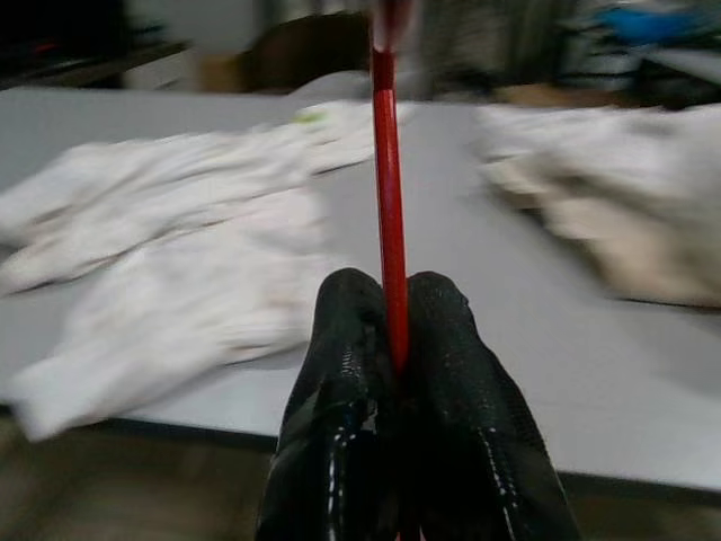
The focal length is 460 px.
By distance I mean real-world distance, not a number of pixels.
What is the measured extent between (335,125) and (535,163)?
0.979ft

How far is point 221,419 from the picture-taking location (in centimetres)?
24.3

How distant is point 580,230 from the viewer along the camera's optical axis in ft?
1.299

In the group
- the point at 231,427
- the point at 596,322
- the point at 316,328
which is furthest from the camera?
the point at 596,322

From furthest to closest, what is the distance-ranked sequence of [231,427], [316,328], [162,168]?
1. [162,168]
2. [231,427]
3. [316,328]

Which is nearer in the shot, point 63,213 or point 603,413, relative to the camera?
point 603,413

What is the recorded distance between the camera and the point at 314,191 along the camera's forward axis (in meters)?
0.481

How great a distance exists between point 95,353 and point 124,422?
4.0cm

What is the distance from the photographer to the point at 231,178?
0.436 meters

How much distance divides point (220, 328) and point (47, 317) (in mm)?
113

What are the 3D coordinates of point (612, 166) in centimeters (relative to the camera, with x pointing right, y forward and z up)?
(22.3, 40.3, 8.7)

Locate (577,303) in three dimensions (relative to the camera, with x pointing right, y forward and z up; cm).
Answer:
(16.3, 34.4, -3.0)

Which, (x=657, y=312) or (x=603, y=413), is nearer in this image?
(x=603, y=413)

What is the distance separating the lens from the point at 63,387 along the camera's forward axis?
22.7cm

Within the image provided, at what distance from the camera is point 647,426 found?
25.8 cm

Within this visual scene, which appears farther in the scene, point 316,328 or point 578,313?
point 578,313

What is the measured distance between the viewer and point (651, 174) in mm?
392

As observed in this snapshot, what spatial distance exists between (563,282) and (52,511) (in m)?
0.972

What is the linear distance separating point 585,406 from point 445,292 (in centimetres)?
23.4

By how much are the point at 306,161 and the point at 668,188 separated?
0.354m

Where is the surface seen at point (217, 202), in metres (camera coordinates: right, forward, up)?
(-0.128, 0.407, 0.055)

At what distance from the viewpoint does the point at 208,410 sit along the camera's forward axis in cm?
24.7

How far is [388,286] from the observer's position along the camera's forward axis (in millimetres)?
76
